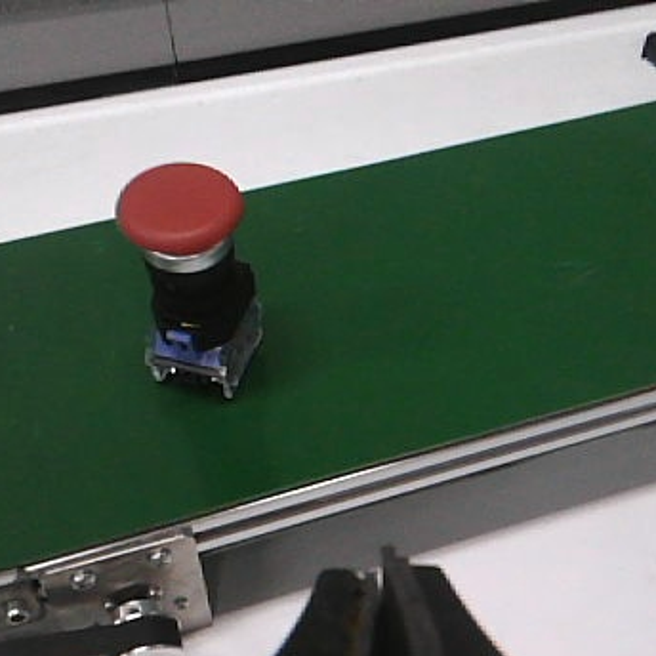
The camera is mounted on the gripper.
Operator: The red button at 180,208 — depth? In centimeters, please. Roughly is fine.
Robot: Approx. 27 centimeters
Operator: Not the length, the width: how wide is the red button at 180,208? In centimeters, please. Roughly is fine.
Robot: Approx. 4 centimeters
